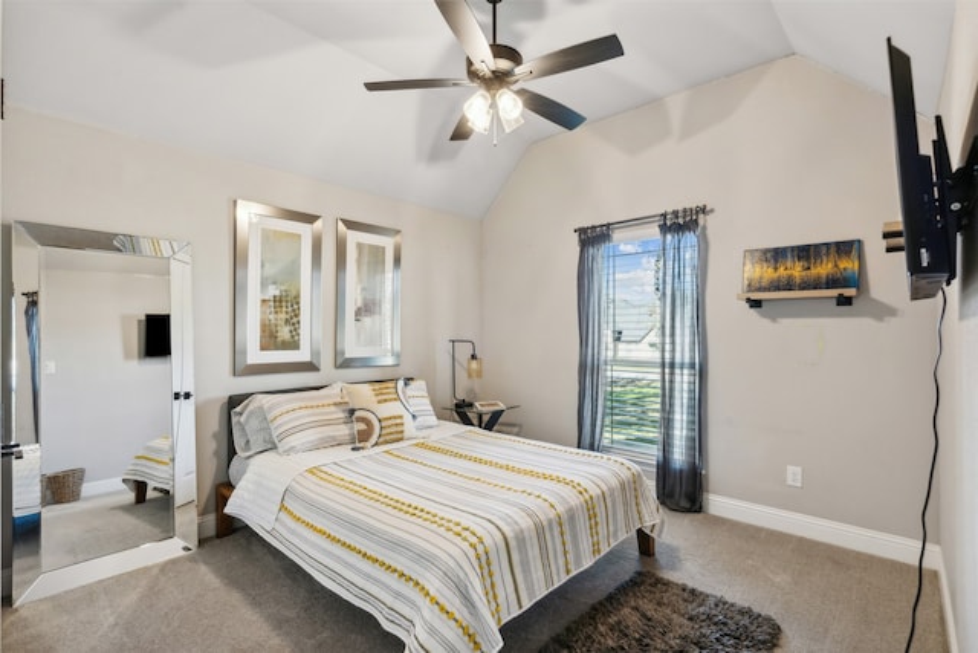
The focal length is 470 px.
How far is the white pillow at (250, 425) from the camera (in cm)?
298.4
